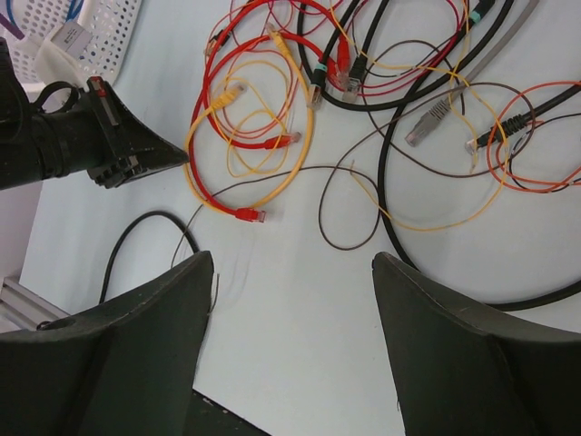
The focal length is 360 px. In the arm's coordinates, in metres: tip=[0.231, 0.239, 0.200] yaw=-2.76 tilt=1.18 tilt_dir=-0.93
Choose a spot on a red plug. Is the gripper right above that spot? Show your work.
Red plug: at (245, 213)
Where the gripper would land: (405, 278)
Error right in the image ≈ -0.149 m
Error up in the image ≈ 0.069 m
Image right, in the arm's axes = (cos(yaw), sin(yaw)) = (cos(-2.76), sin(-2.76)) = (-0.928, -0.372)
Image up, in the arm's axes = (-sin(yaw), cos(yaw)) = (0.372, -0.928)
Move = error right · image right + error up · image up = -0.149 · (-0.928, -0.372) + 0.069 · (0.372, -0.928) = (0.164, -0.009) m
Goal = tip + move = (0.231, 0.239) + (0.164, -0.009) = (0.395, 0.230) m
Distance to move = √(0.164² + (-0.009)²) = 0.164 m
Lined up (within 0.02 m)? 0.164 ≥ 0.02, so no
